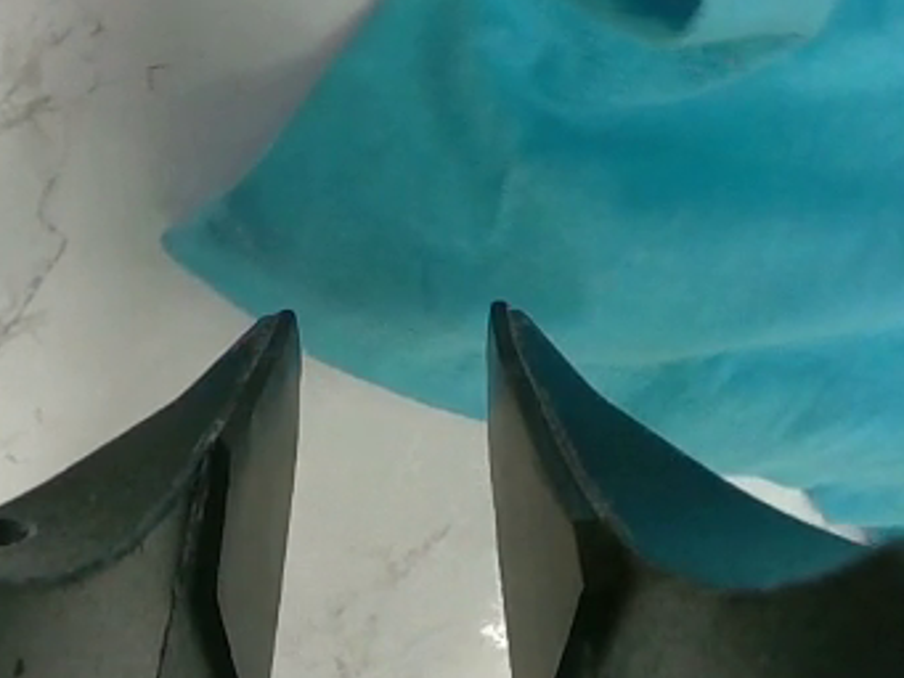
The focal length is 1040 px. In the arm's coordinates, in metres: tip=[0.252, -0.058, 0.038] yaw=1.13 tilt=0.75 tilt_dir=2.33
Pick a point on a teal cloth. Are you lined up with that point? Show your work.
Teal cloth: at (870, 207)
Spot straight below the gripper: (348, 302)
Error right in the picture ~ 0.088 m
Error up in the picture ~ 0.013 m
Picture right, in the arm's axes = (cos(yaw), sin(yaw)) = (cos(1.13), sin(1.13)) = (0.427, 0.904)
Picture up, in the arm's axes = (-sin(yaw), cos(yaw)) = (-0.904, 0.427)
Move = error right * picture right + error up * picture up = 0.088 * (0.427, 0.904) + 0.013 * (-0.904, 0.427) = (0.026, 0.085) m
New position = tip + move = (0.252, -0.058) + (0.026, 0.085) = (0.278, 0.027) m
Distance to move = sqrt(0.026**2 + 0.085**2) = 0.089 m
Lined up (within 0.02 m)? 0.089 >= 0.02, so no
